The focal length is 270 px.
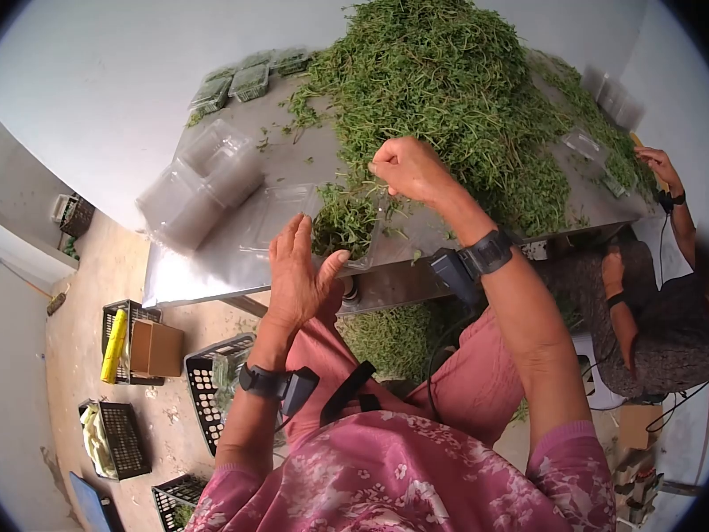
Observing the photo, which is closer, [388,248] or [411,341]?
[388,248]

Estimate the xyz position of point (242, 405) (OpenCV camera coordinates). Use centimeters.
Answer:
(-14.3, 17.7, 29.4)

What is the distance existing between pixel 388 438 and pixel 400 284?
795 mm

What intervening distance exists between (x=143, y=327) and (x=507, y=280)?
4.726ft

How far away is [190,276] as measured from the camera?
1.449 ft

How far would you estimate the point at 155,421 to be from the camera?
3.584 feet

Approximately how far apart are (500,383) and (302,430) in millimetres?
348

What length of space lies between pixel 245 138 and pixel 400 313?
929 millimetres

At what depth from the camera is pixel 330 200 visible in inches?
16.23

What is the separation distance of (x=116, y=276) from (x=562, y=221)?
2523 mm

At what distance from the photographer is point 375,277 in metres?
1.036

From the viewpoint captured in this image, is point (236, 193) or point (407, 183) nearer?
point (407, 183)

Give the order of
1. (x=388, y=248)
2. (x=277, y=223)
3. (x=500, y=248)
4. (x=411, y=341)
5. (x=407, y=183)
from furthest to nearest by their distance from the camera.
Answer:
1. (x=411, y=341)
2. (x=277, y=223)
3. (x=388, y=248)
4. (x=407, y=183)
5. (x=500, y=248)

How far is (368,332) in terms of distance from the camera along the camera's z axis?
1.135 m

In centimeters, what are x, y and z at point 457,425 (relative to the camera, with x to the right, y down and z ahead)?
(16.4, 24.8, 35.3)

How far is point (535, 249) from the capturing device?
103.2 centimetres

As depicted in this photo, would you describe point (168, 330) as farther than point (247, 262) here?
Yes

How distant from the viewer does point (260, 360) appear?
0.307 m

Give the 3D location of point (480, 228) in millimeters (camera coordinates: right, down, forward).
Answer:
(128, -38, 256)

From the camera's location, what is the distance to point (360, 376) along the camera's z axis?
0.489 m

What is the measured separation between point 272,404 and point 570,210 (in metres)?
0.624

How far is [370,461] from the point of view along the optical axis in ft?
0.780

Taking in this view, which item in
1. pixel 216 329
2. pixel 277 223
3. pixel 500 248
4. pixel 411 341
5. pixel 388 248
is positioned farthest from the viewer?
pixel 216 329
